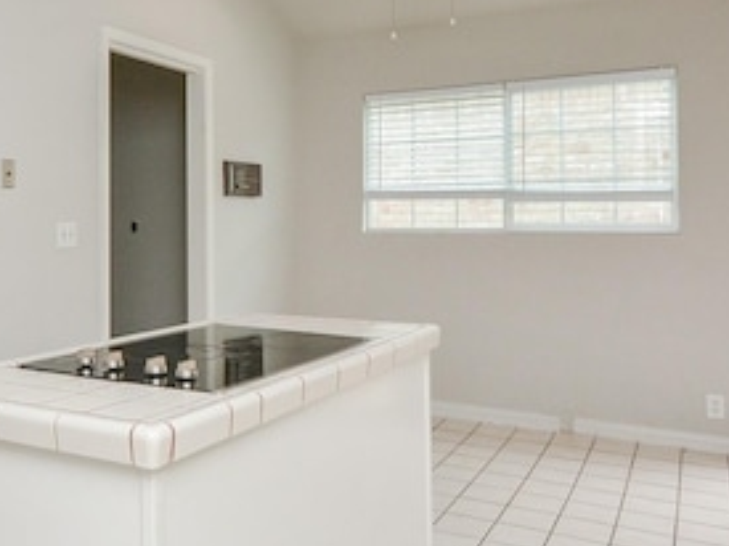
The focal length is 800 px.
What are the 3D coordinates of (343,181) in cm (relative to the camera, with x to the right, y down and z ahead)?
(-17, -62, 547)

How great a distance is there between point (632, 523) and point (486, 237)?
1.99 m

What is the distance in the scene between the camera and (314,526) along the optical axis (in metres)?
1.69

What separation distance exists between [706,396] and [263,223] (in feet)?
8.65

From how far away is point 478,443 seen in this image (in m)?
4.75

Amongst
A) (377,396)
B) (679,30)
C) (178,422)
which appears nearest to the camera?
(178,422)

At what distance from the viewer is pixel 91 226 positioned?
3.53 metres

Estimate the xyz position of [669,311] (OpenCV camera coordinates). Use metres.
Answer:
(1.59, 0.20, 4.81)

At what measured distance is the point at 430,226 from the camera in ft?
17.4

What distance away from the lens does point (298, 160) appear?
5.56 metres

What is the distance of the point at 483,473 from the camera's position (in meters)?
4.21

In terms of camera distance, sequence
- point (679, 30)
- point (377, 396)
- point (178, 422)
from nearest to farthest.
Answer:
point (178, 422)
point (377, 396)
point (679, 30)

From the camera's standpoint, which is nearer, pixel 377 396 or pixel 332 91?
pixel 377 396

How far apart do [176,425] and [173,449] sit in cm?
4

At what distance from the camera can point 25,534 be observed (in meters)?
1.30

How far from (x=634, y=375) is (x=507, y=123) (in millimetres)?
1605

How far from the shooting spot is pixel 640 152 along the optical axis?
15.9 feet

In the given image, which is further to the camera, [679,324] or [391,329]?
[679,324]

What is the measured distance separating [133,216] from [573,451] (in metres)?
2.96

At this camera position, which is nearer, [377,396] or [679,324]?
[377,396]

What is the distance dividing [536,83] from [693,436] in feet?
6.98

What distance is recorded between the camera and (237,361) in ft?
5.61

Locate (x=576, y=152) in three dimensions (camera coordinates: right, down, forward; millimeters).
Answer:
(1162, -701, 4941)
